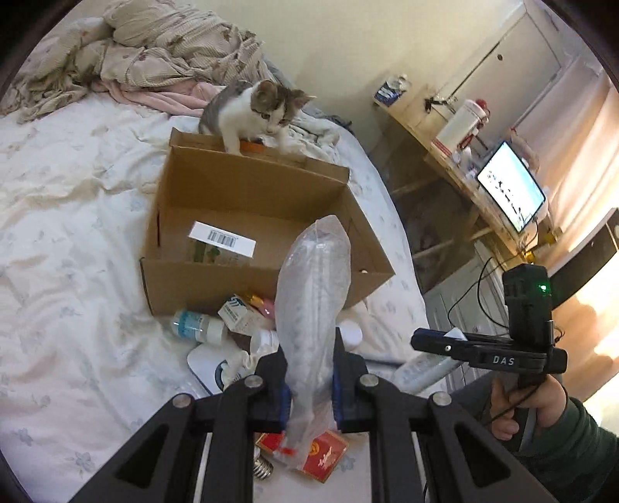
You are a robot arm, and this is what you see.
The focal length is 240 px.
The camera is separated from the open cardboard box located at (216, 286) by two hundred three millimetres.
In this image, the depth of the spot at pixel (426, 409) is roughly sixty millimetres.
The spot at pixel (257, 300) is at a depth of two hundred twenty-eight millimetres.
